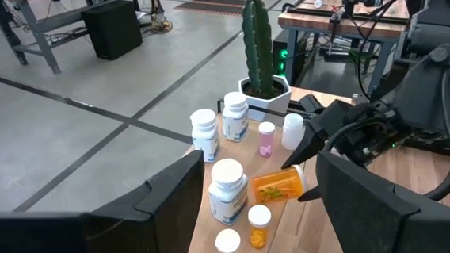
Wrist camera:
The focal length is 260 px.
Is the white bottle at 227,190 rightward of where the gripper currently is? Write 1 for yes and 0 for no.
0
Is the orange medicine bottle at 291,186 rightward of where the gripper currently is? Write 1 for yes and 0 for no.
1
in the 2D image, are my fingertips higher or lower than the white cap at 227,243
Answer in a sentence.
In the 2D image, the fingertips appear higher than the white cap at 227,243.
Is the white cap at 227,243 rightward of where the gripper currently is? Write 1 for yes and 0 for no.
0
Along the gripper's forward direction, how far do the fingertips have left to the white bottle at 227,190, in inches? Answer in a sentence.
The along-axis distance from the fingertips to the white bottle at 227,190 works out to 6.5 inches.
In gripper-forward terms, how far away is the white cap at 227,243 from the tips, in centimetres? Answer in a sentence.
Counting only the direction the gripper points, the white cap at 227,243 is ahead of the jaw tips by 11.4 centimetres.
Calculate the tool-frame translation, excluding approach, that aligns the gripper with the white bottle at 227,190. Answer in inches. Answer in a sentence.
To line the gripper up with the white bottle at 227,190 in its own frame, it should move 1.1 inches left and 5.2 inches down.
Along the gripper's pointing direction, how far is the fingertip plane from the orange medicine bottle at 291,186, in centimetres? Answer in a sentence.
For the fingertips to be even with the orange medicine bottle at 291,186, the arm must advance 18.5 centimetres.
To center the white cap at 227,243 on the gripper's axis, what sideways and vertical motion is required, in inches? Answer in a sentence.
In gripper coordinates, pointing the fingers straight at the white cap at 227,243 calls for a shift of 1.0 inches left and 6.4 inches down.
